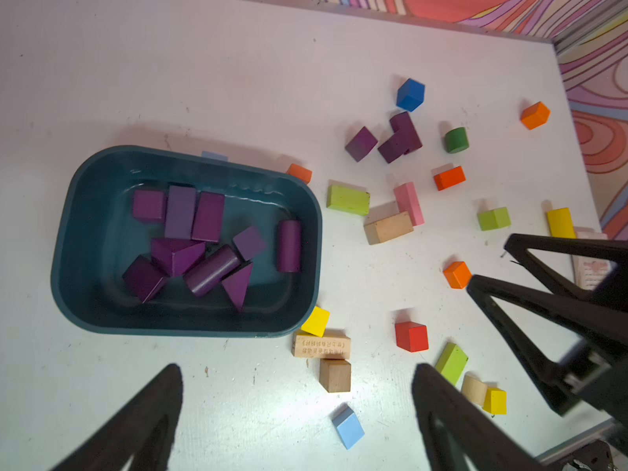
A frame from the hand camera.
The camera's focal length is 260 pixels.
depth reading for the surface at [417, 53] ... 47.5 cm
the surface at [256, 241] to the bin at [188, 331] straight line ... 11.2 cm
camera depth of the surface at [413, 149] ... 42.3 cm
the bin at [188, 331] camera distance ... 23.6 cm
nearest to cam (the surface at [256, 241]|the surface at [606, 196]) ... The surface at [256, 241]
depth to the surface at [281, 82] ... 37.8 cm
